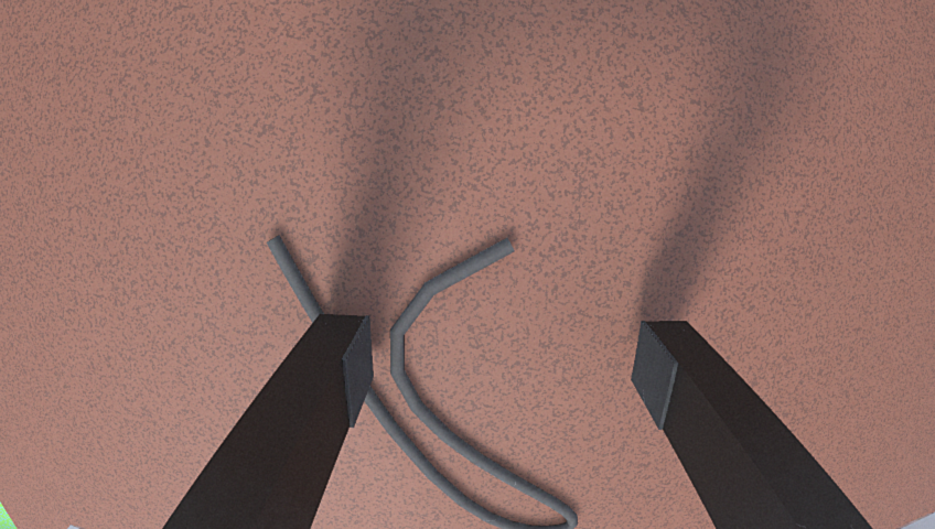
1. Find the left/right offset of point x=489, y=207 relative to the tips of the gripper. I need it in mm. Format: JSON Use signs: + is left.
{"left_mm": 5}
2. What left/right and up/down correction puts point x=613, y=182 dead ahead of the jaws, in mm? Format: JSON Positive means left and up.
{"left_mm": -30, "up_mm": 46}
3. Report fingertip-to-point x=549, y=423 range. I need it in mm. Format: JSON
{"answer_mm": 38}
4. depth from camera for point x=613, y=182
I need it in mm. Format: JSON
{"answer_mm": 126}
5. In the wrist camera image, does the gripper need to move up or down to point straight at point x=489, y=207? Format: JSON
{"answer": "up"}
